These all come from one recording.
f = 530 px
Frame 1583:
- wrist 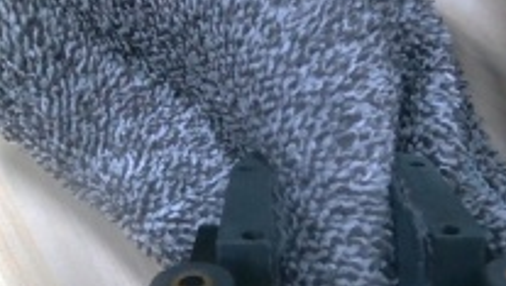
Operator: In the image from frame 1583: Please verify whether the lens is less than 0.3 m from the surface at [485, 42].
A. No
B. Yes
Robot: B
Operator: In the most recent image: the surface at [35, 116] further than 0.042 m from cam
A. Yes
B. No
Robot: A
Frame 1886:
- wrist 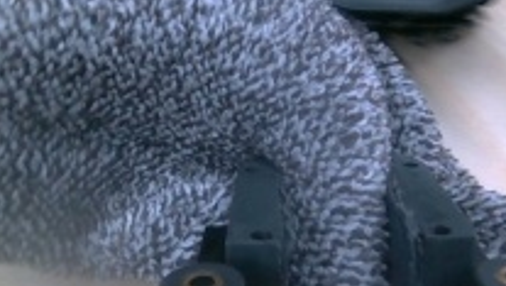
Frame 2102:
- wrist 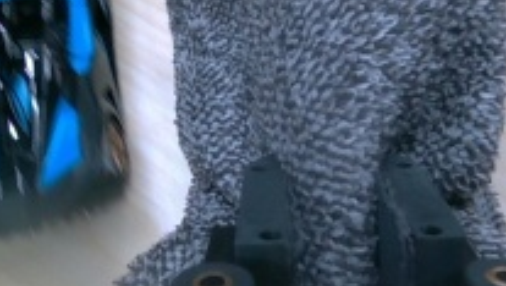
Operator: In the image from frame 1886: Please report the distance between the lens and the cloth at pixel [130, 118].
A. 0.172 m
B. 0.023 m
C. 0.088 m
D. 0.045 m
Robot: C
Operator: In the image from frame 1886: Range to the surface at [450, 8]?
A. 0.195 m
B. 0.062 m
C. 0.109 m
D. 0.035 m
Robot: C
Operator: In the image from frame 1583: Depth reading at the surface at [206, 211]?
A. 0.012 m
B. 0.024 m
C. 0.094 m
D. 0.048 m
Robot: C
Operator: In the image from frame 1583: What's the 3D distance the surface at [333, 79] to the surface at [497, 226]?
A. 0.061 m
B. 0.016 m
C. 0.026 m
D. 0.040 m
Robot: D
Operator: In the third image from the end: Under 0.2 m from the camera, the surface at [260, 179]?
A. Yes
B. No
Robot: A
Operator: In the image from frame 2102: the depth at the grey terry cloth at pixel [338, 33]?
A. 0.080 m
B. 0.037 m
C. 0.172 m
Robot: A
